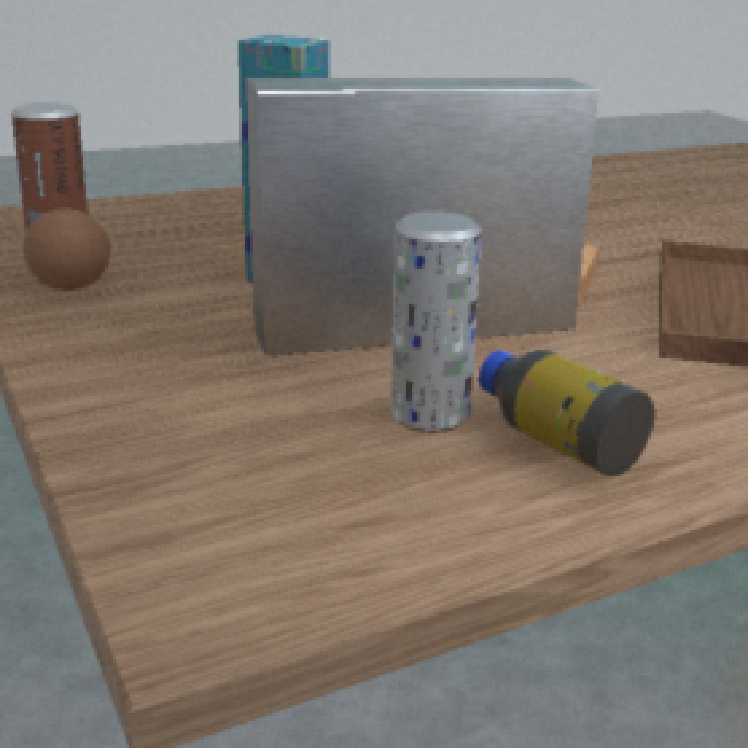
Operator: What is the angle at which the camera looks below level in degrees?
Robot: 25 deg.
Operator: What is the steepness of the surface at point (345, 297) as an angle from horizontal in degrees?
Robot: 90 deg.
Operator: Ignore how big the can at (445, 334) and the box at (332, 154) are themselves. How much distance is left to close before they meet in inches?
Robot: 3.6 inches.
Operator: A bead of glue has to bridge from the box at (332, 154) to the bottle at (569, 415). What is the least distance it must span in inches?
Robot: 4.3 inches.
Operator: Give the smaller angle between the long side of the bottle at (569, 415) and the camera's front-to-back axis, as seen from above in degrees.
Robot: 39 deg.
